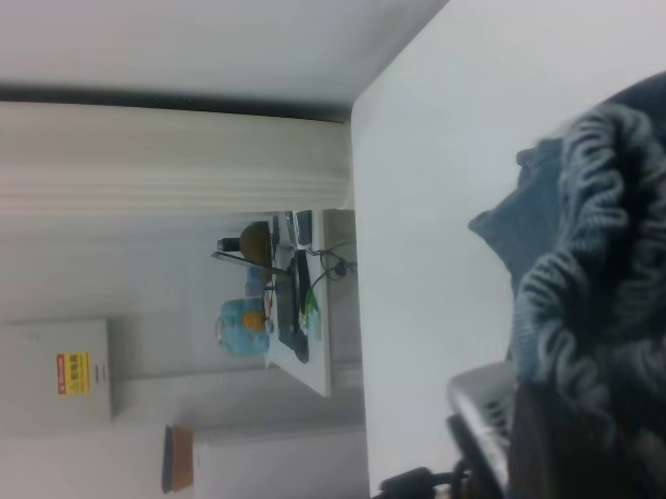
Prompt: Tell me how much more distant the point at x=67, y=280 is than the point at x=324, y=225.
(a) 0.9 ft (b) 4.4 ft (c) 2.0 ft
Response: (b) 4.4 ft

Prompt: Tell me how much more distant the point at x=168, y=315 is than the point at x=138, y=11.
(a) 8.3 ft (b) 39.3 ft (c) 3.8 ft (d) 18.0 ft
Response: (a) 8.3 ft

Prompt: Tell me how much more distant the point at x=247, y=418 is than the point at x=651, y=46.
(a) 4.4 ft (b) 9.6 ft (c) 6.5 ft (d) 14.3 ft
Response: (b) 9.6 ft

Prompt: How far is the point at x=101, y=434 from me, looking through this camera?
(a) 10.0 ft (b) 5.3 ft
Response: (a) 10.0 ft

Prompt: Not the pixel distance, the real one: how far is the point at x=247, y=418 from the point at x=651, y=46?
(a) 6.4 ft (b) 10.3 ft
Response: (b) 10.3 ft

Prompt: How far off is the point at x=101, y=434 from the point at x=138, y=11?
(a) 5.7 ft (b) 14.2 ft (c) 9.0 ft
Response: (c) 9.0 ft

